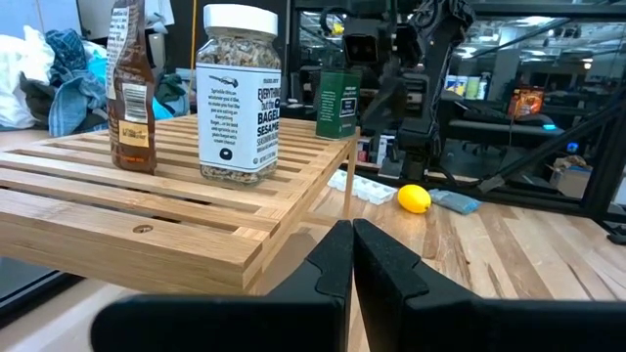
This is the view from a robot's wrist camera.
- Compute the depth of the spot at (317,257) in camera coordinates. I need it in centimetres. A rough figure will do.
- 7 centimeters or so.
- The spot at (14,232) from the spot at (317,257), distance? I need it in centimetres. A rough figure will do.
- My estimate is 17 centimeters.
- Could you estimate how far the spot at (413,150) is from the camera? I need it in centimetres. A rough figure will do.
- I'd estimate 73 centimeters.
- Tell me the distance from the camera to the spot at (116,227). I need it in centimetres. A rough figure will do.
- About 15 centimeters from the camera.
- How far away does the spot at (429,160) sit from the point where this was shot? I need it in centimetres. A rough figure will do.
- Approximately 74 centimeters.
- Can you tell how far the spot at (14,232) is from the camera? I need it in centimetres. A rough figure will do.
- That's 15 centimeters.
- What's the depth of the spot at (525,199) in this frame? I need it in centimetres. A rough figure will do.
- About 69 centimeters from the camera.
- What's the z-distance of the spot at (67,113) from the camera? I need it in centimetres. A rough figure will do.
- Depth: 107 centimeters.
